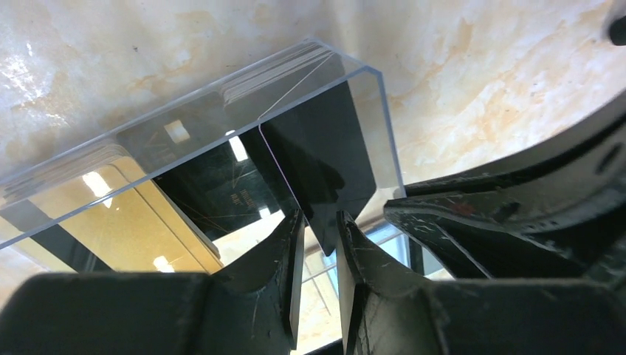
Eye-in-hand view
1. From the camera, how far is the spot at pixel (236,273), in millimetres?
Roughly 75 mm.
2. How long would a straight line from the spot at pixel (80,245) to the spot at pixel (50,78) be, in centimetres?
7.4 cm or so.
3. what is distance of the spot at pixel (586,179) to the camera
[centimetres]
Roughly 6.8 cm from the viewpoint.
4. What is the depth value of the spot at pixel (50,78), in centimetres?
It's about 13.4 cm away.
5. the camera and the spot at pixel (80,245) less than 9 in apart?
Yes.
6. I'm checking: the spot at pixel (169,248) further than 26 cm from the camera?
No.
